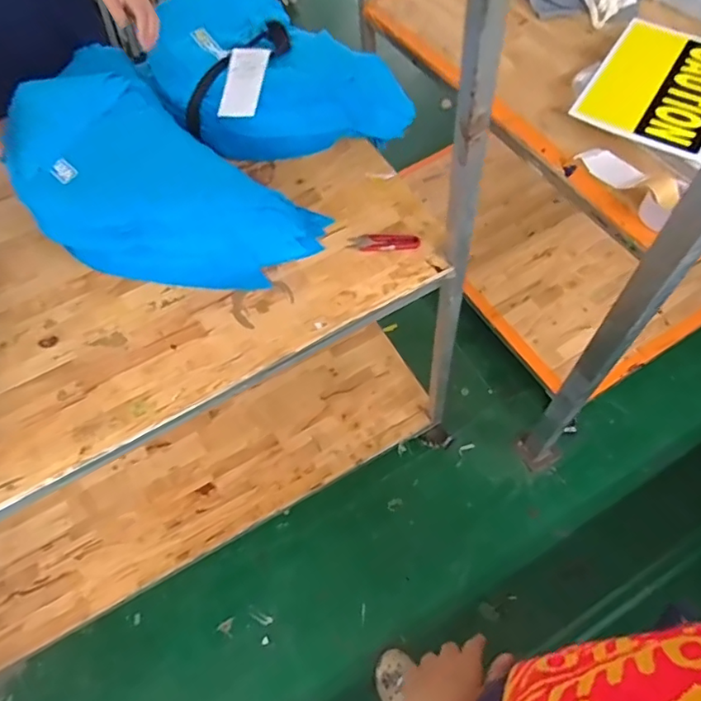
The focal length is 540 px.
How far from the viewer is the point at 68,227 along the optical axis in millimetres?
880

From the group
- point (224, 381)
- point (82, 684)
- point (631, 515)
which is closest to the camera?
point (224, 381)

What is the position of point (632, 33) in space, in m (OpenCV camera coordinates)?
(0.595, -0.669, 1.121)

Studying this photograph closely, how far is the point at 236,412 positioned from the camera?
148.1cm

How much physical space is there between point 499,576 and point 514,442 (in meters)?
0.368

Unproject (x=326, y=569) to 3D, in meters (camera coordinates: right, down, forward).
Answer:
(-0.062, 0.579, 1.413)

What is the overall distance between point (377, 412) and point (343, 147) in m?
0.722

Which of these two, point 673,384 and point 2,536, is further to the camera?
point 673,384

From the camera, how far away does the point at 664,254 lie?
0.762 metres

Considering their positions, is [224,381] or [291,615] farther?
[291,615]

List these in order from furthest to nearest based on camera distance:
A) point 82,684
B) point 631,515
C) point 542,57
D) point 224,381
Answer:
point 631,515 → point 82,684 → point 542,57 → point 224,381

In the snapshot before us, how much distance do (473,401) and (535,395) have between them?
0.580ft

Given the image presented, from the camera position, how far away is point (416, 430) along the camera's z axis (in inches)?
56.58

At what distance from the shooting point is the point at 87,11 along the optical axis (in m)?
1.077

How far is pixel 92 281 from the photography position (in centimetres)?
89.1

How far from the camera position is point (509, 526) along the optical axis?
1.483m

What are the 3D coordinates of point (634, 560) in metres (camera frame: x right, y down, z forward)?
(0.814, 0.601, 1.506)

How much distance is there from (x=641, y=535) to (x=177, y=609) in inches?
50.73

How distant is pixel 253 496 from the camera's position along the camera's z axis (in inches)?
54.11

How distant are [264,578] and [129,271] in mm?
884

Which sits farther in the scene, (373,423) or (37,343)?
(373,423)

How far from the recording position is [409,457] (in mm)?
1487

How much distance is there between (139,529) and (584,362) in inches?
43.68
